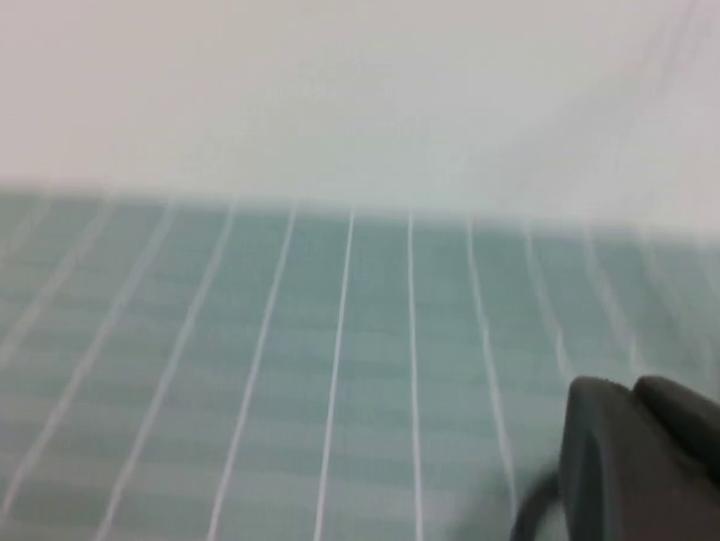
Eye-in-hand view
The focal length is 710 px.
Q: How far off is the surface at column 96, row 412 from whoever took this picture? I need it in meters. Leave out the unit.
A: 0.388
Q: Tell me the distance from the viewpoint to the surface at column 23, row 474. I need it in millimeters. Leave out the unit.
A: 349
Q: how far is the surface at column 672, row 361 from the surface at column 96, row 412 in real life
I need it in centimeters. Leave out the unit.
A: 34.9
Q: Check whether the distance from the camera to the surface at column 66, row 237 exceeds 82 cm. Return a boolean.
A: False
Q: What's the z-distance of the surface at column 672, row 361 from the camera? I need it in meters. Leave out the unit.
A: 0.461
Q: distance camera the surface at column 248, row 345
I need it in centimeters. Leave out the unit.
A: 44.6
